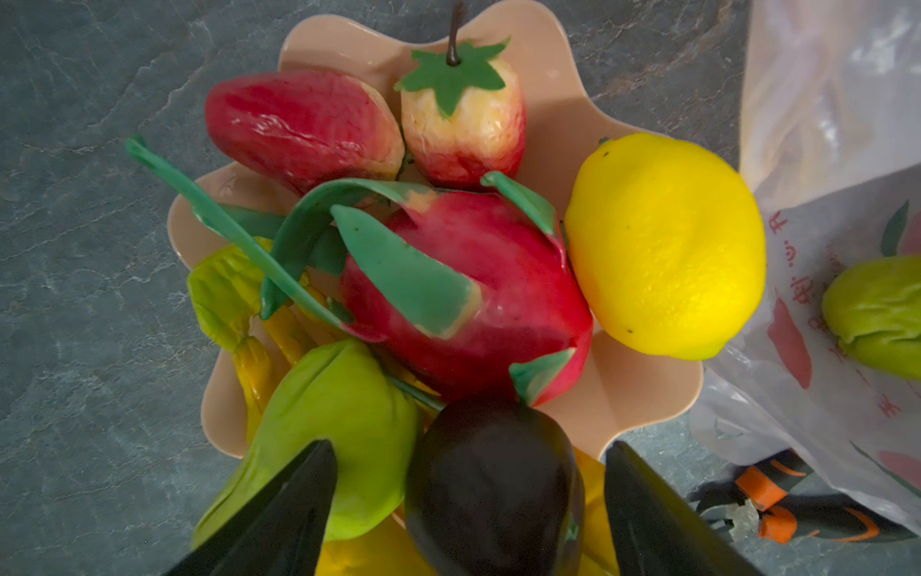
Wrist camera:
After the wrist spins the camera half a turn around its viewing axis, where would the red fruit @ [308, 126] be relative to the lemon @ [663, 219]: right or left?
Answer: right
From the camera's angle, does the red fruit @ [308, 126] head right if it's pushed away from the lemon?
Answer: no
Suppose the image is rotated 180 degrees. Which of the red fruit @ [308, 126] or the lemon would end up nearer the bottom edge?
Answer: the red fruit
